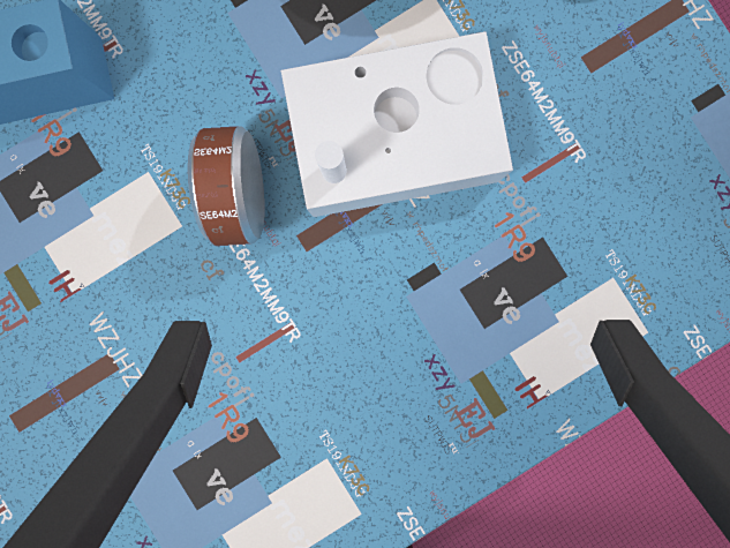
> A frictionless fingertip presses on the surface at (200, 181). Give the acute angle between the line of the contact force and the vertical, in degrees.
5
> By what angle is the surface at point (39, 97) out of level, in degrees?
90
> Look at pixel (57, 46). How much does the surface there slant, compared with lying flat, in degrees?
0
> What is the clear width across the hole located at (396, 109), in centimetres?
3
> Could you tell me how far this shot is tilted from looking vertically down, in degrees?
1
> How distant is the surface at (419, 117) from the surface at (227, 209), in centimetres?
15
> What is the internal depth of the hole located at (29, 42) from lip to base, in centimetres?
1
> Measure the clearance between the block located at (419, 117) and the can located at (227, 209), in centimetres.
3
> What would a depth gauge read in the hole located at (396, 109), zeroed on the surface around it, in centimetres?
2
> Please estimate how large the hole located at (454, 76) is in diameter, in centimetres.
4
